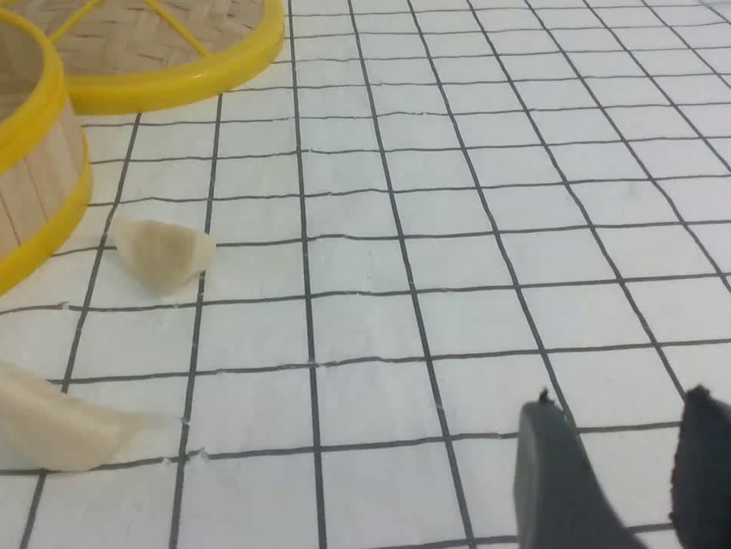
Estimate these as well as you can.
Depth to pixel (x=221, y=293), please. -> 31.0 cm
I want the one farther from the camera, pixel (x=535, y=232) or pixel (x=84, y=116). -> pixel (x=84, y=116)
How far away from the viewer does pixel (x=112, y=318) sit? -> 29.8 cm
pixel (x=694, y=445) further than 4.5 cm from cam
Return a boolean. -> true
